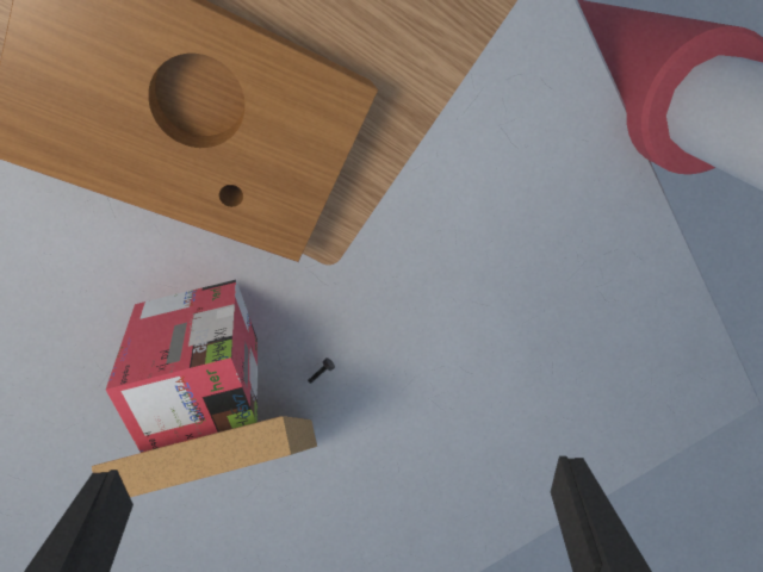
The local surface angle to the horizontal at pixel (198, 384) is 0°.
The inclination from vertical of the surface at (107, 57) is 90°.
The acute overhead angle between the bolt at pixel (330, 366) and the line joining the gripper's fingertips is 41°.
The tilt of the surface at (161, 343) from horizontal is 90°.
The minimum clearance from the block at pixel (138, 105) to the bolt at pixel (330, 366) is 4 inches.
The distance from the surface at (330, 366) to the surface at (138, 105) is 8 inches.
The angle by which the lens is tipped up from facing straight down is 31°.
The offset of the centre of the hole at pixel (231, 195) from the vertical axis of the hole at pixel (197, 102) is 2 inches.
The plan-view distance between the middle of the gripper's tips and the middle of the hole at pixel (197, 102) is 2 inches.
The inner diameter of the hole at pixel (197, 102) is 2 inches.
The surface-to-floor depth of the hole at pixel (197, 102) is 1 inch.
